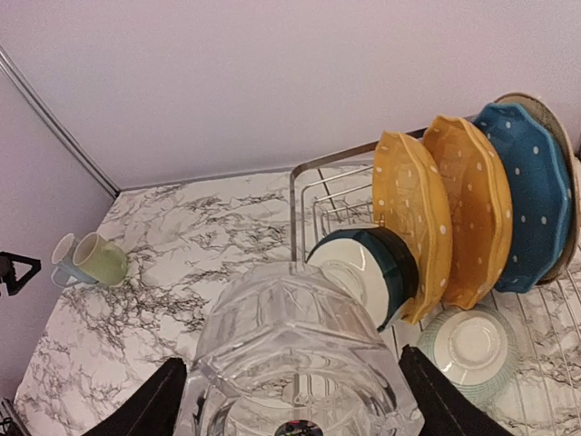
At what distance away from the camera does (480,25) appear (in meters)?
0.303

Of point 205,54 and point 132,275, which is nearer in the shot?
point 205,54

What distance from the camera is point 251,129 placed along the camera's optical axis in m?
0.577

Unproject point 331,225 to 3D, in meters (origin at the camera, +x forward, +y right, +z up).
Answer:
(0.474, 0.074, -0.015)

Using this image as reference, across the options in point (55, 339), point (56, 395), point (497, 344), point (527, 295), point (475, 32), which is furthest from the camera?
point (55, 339)

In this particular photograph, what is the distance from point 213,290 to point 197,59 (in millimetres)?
388

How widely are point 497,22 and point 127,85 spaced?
0.664 metres

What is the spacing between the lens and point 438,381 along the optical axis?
0.070 metres

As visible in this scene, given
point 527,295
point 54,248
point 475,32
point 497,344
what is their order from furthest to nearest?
1. point 54,248
2. point 475,32
3. point 527,295
4. point 497,344

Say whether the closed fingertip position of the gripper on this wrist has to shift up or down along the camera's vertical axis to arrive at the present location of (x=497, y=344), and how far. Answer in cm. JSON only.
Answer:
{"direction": "down", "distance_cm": 5.8}

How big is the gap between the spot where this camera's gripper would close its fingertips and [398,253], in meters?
0.198

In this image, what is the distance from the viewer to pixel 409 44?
364 millimetres

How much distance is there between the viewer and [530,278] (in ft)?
0.739

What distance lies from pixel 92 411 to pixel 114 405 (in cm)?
6.7

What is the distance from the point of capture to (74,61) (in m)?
0.532

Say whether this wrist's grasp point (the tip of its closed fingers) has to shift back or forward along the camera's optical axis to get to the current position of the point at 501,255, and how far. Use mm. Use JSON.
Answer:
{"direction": "forward", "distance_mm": 109}

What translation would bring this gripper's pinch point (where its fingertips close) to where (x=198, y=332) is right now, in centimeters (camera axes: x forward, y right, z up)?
(34.7, -12.9, -12.5)

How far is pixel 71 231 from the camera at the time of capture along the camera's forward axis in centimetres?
77.9

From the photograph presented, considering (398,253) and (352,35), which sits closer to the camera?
(398,253)

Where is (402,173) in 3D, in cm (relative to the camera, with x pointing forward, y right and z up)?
(30.3, 12.2, 4.4)

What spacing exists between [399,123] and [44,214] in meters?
0.901

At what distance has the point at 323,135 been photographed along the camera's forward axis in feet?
1.775

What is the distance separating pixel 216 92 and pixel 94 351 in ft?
1.792

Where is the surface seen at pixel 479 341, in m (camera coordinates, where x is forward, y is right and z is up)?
(0.217, 0.169, -0.107)

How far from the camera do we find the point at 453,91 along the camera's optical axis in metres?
0.394

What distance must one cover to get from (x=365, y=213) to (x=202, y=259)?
0.288 m
